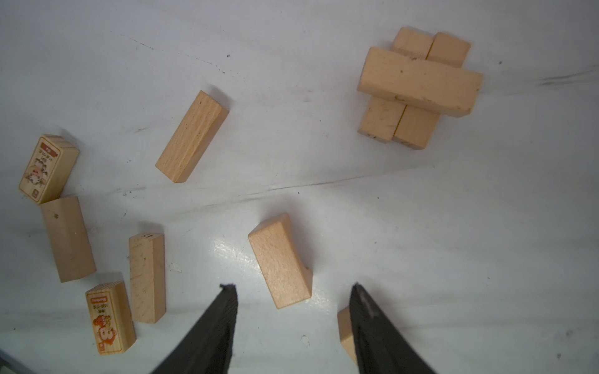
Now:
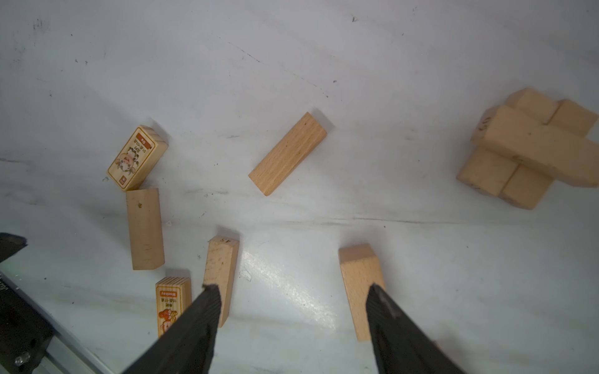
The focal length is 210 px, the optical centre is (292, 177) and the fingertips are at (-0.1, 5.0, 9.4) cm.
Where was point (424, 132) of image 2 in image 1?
[320, 92]
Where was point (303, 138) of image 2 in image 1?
[200, 118]
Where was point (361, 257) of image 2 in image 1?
[267, 226]
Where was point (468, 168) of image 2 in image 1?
[362, 118]
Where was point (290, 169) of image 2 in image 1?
[194, 151]
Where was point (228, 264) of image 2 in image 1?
[151, 258]
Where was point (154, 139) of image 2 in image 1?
[59, 146]
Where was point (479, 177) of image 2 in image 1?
[371, 125]
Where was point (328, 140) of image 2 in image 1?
[231, 117]
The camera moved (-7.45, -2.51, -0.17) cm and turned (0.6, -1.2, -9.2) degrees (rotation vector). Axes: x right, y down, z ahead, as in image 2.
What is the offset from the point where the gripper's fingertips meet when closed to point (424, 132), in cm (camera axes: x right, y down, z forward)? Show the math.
Same point in image 1: (320, 92)
Lens distortion: small
Without the rotation = (320, 92) rotated by (-0.6, 1.2, 9.2) degrees = (337, 100)
Disparity in x = 337 - 424 = -87 px
Pixels from centre = 337 - 292 = 45 px
Depth = (focal length * move right - pixels from centre * move ahead) / disparity = (210 * (-7.45) - 45 * (-0.17)) / (-87) = (-1564.5 - (-7.65)) / (-87) = -1556.85 / (-87) = 17.9 cm
Right of the camera: about 11.3 cm
Down from the camera: about -3.6 cm
Offset = (right, down, depth) - fingertips = (11.3, -3.6, 17.9) - (-0.1, 5.0, 9.4) = (11.4, -8.6, 8.5) cm
Between the fingers? no
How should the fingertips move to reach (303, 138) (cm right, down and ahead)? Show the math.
Same point in image 1: (200, 118)
Lens distortion: small
Without the rotation = (200, 118) rotated by (-0.6, 1.2, 9.2) degrees = (216, 107)
Disparity in x = 216 - 303 = -87 px
Pixels from centre = 216 - 292 = -76 px
Depth = (focal length * move right - pixels from centre * move ahead) / disparity = (210 * (-7.45) - (-76) * (-0.17)) / (-87) = (-1564.5 - 12.92) / (-87) = -1577.42 / (-87) = 18.1 cm
Right of the camera: about 0.9 cm
Down from the camera: about -3.1 cm
Offset = (right, down, depth) - fingertips = (0.9, -3.1, 18.1) - (-0.1, 5.0, 9.4) = (1.0, -8.1, 8.7) cm
Between the fingers? no
